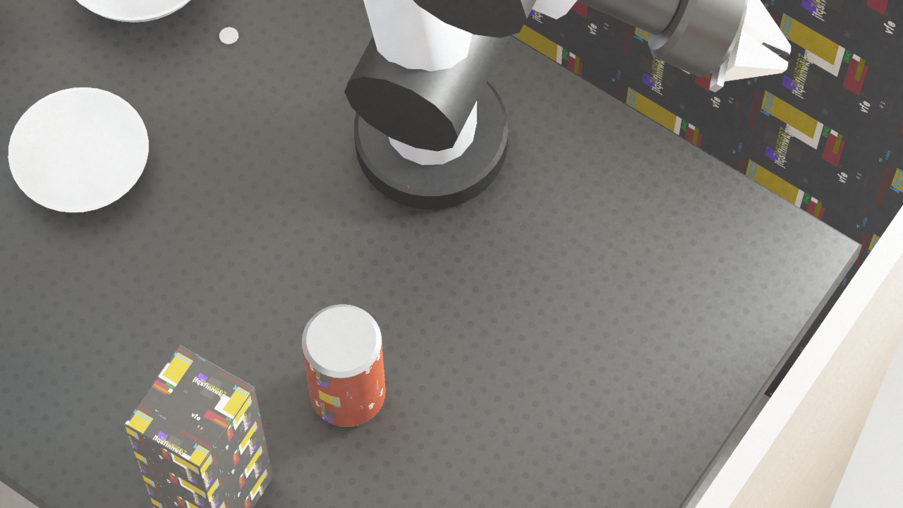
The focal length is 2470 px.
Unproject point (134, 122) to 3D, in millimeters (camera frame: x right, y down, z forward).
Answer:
(-287, -119, 2235)

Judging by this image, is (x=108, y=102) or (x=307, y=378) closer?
(x=307, y=378)

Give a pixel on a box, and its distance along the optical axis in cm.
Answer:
[200,437], 190.5 cm

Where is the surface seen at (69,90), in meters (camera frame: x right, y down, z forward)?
(-0.347, -0.148, 2.242)

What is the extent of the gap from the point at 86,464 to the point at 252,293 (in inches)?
8.32

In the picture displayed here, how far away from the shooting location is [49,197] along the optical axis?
7.261 ft

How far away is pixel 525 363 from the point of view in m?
2.158

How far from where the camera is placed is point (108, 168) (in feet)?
7.331

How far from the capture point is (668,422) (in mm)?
2134

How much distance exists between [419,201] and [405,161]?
0.123 ft

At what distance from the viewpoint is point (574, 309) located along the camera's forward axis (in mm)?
2179

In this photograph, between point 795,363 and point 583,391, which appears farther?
point 583,391

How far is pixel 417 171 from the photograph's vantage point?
219.7cm

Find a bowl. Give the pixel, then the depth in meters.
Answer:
(78, 149), 2.243 meters

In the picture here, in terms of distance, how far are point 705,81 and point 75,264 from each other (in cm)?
69.9

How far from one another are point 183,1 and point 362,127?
0.208 m

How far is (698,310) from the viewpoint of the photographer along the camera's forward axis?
7.147 feet

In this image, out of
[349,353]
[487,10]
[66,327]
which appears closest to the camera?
[487,10]

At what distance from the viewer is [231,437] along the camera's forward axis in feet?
6.347
